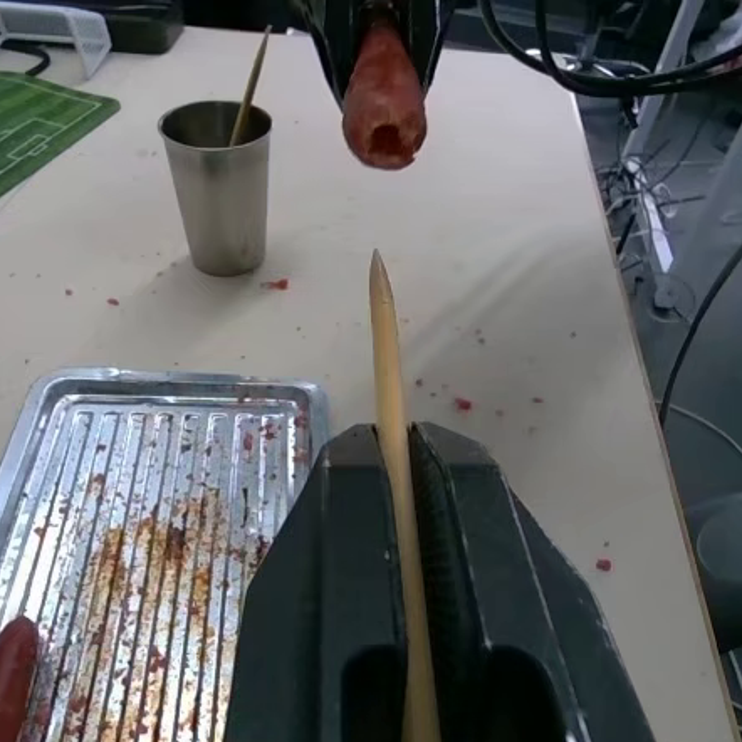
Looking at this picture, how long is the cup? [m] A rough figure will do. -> 0.10
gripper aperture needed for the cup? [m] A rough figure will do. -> 0.05
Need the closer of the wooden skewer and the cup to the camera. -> wooden skewer
